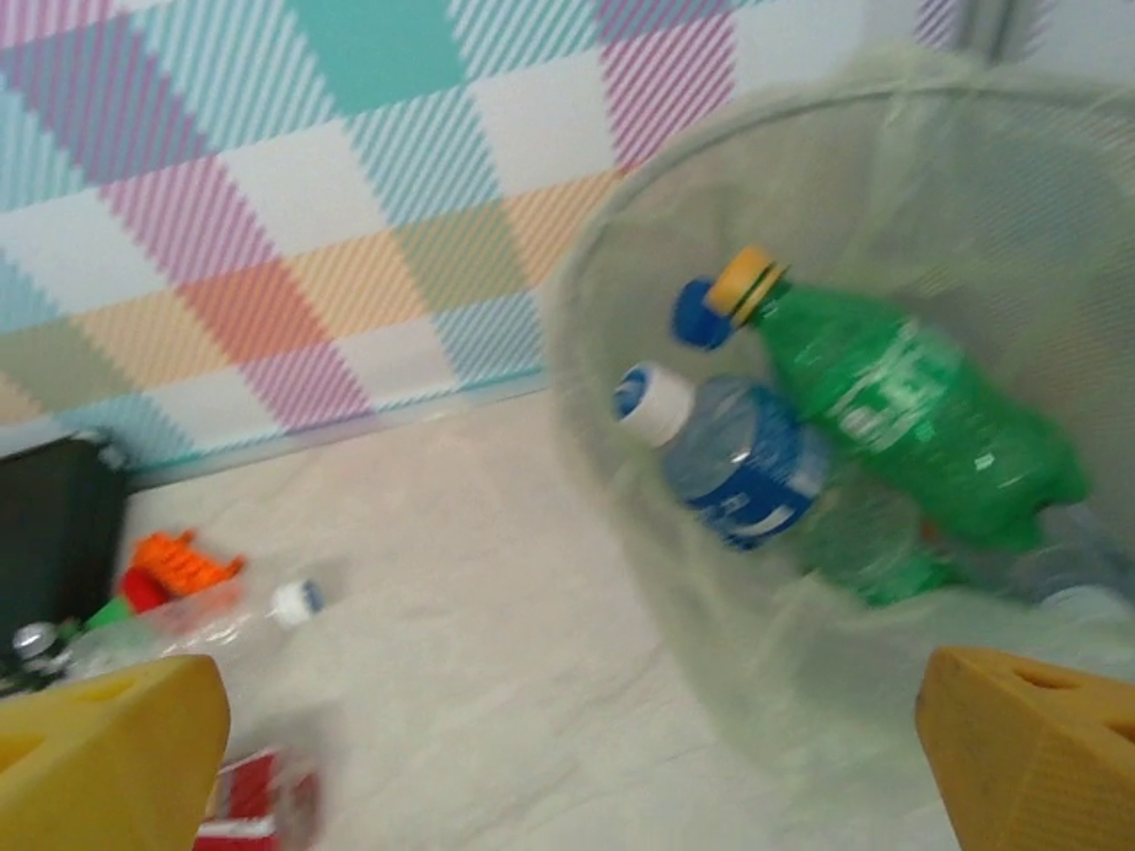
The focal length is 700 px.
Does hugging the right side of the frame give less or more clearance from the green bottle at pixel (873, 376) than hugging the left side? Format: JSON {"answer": "less"}
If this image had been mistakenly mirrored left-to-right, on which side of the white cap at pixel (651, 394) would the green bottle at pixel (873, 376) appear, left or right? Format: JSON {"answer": "left"}
